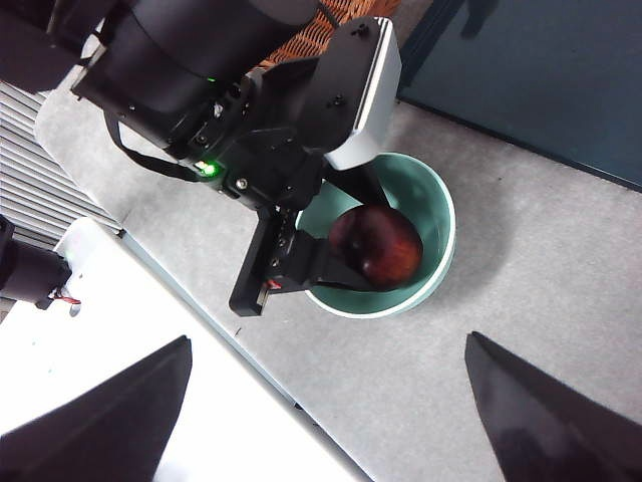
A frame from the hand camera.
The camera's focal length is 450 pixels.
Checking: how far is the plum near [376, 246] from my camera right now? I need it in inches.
11.6 in
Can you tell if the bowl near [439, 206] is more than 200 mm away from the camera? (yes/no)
yes
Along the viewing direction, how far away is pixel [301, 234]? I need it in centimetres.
25.8 cm
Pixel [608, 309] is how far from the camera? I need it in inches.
10.9 in
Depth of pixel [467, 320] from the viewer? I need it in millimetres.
313 mm
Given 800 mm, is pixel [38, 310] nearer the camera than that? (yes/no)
yes
